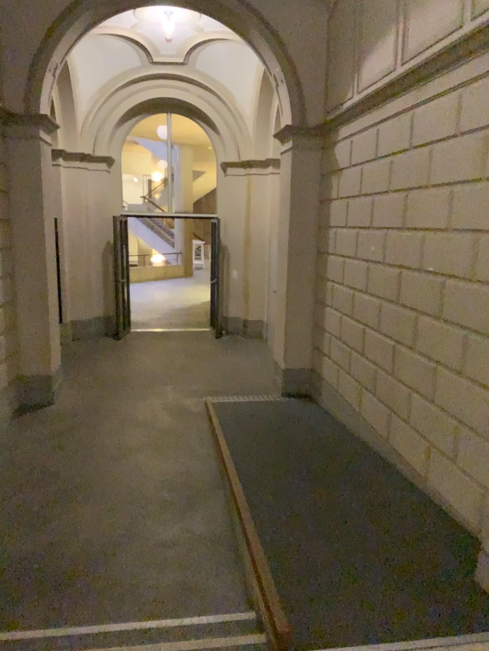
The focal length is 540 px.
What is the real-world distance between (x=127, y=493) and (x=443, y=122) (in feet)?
11.2

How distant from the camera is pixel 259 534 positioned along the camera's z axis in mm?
3025

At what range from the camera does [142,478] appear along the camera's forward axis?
436 centimetres

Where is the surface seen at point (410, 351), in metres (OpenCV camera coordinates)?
(1.20, 0.24, 3.92)

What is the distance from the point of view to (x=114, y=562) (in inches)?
129

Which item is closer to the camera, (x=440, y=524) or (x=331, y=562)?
(x=331, y=562)

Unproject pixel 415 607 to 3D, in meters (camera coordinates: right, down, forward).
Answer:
(0.76, 1.27, 2.39)

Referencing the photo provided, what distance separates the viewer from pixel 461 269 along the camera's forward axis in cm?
323

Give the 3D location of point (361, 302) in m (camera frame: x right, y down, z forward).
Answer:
(1.05, -0.14, 4.84)

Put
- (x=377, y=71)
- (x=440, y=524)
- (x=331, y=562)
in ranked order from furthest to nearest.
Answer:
(x=377, y=71), (x=440, y=524), (x=331, y=562)

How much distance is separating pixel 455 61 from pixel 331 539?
289cm

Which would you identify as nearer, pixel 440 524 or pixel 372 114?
pixel 440 524

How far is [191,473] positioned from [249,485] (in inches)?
35.1

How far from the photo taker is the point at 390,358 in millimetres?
4258

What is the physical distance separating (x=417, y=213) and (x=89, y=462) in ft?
10.7

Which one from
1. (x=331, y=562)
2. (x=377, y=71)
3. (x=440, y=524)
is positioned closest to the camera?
(x=331, y=562)

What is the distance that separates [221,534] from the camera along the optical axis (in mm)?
3619

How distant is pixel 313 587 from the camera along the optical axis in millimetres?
2543

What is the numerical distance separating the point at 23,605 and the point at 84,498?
1.13m

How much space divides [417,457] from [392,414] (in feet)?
1.64

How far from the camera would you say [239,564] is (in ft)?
10.7

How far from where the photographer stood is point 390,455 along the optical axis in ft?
14.0

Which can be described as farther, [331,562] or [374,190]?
[374,190]
